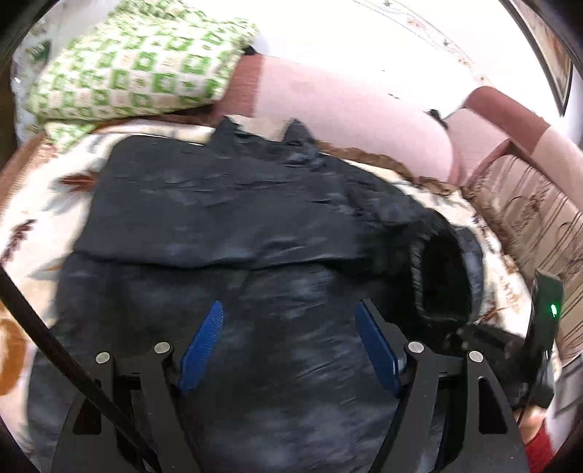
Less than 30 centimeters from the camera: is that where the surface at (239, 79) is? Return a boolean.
False
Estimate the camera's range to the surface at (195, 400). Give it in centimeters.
About 12.3 centimeters.
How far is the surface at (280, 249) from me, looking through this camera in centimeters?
19.0 centimeters or so.
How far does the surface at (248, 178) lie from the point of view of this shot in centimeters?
Somewhere near 22.2 centimeters.
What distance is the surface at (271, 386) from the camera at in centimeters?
Roughly 14.3 centimeters.
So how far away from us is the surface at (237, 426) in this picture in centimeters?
The surface at (237, 426) sits about 11.6 centimeters away.
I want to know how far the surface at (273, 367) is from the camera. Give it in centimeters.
15.4 centimeters.
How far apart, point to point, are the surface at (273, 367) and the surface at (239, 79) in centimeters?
Best guess: 50.2 centimeters.
